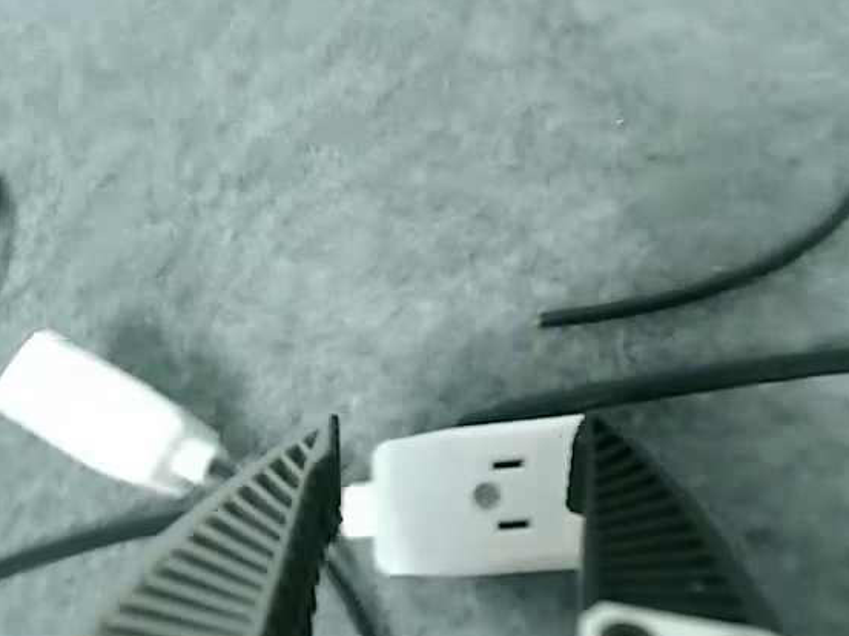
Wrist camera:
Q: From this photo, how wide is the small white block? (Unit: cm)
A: 2.3 cm
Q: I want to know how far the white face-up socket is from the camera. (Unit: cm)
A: 14.1 cm
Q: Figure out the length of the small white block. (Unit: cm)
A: 5.7 cm
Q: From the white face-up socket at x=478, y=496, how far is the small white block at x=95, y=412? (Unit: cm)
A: 9.1 cm
